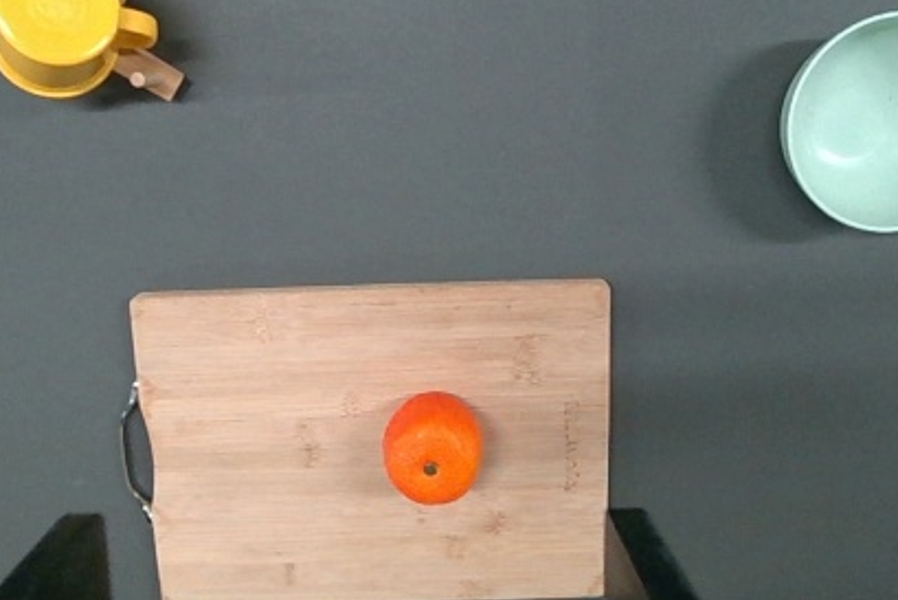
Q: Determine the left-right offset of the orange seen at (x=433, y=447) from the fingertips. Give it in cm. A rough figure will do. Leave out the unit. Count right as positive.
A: 2
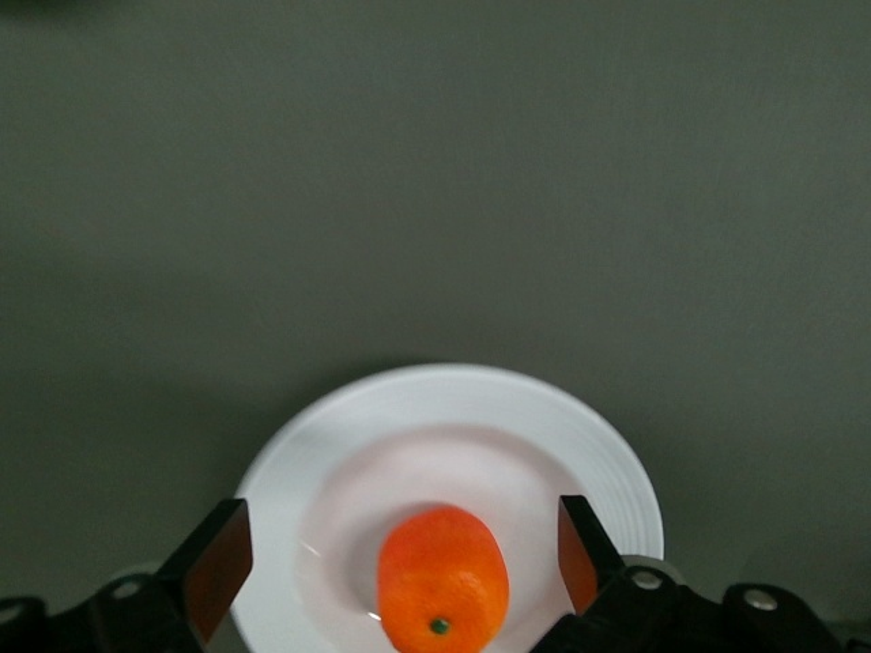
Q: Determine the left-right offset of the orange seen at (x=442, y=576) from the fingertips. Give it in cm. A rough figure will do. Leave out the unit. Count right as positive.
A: 1
